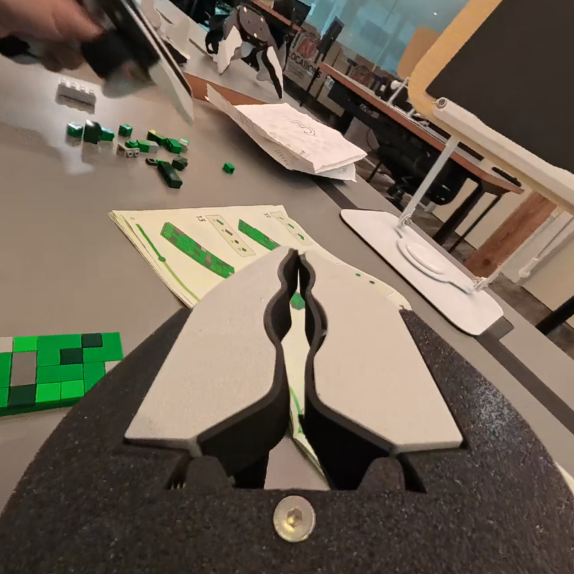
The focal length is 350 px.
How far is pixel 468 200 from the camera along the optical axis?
1.813 m

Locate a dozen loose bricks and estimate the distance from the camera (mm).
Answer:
(134, 144), 316 mm

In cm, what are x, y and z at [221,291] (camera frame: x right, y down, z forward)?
(-1.9, 0.1, 10.1)

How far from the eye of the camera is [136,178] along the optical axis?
0.968ft

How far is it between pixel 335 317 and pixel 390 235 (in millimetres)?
415

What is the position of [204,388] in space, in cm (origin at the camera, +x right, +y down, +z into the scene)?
(-1.7, 2.1, 7.4)

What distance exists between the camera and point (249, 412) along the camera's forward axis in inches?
2.71

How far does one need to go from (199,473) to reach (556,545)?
5.5 cm

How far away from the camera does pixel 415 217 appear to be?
333.2 centimetres

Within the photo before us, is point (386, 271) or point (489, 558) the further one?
point (386, 271)

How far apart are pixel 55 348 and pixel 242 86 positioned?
24.04 inches

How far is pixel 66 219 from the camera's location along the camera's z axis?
0.730 feet

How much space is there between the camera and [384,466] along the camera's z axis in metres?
0.059

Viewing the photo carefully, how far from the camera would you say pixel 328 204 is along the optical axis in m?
0.465

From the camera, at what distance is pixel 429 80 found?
1.377 feet

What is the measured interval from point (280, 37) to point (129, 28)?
3383 millimetres
